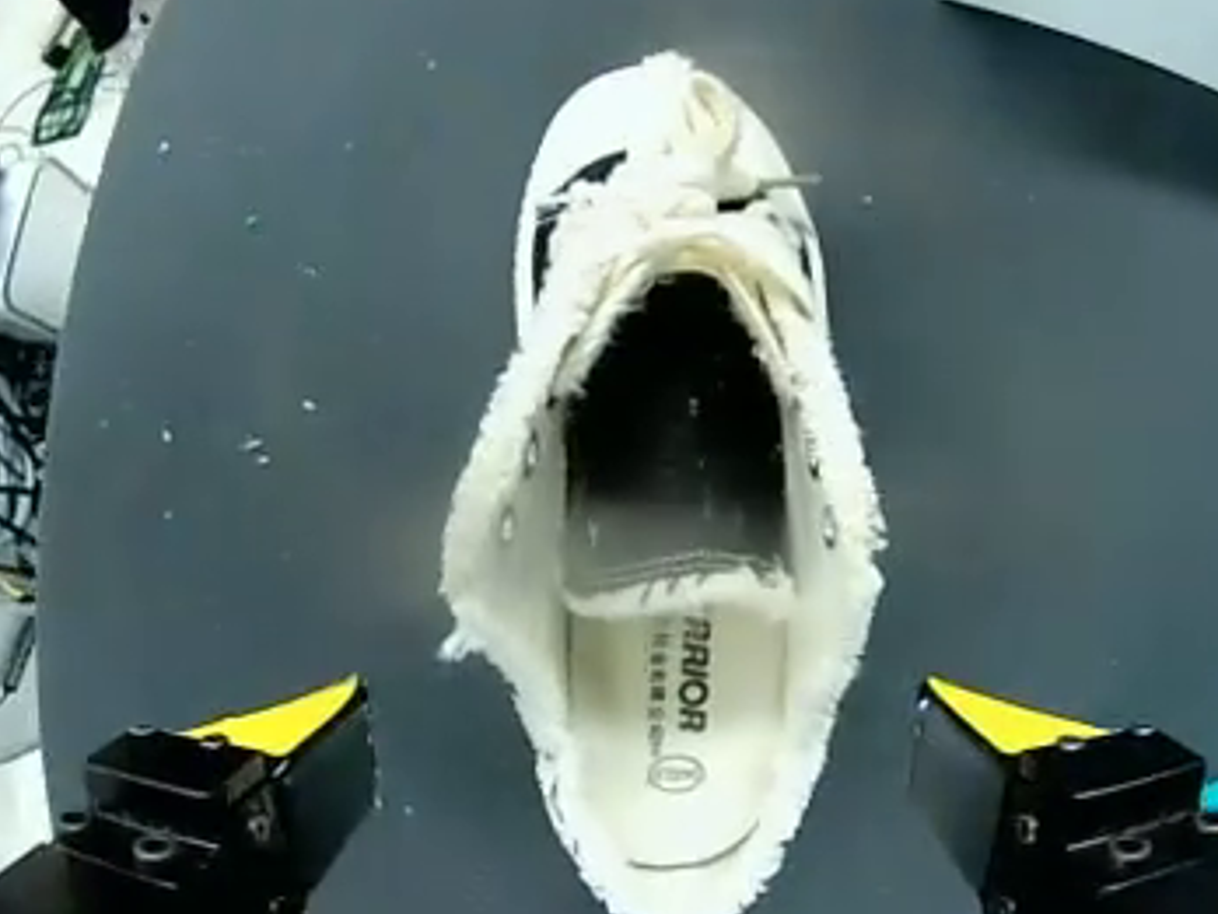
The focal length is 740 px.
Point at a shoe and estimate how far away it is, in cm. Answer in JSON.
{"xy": [666, 509], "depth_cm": 16.6}
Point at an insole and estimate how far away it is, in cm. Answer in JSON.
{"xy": [673, 695], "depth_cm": 20.5}
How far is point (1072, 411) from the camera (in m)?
0.264
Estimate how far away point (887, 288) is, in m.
0.261
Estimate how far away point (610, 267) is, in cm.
16.0
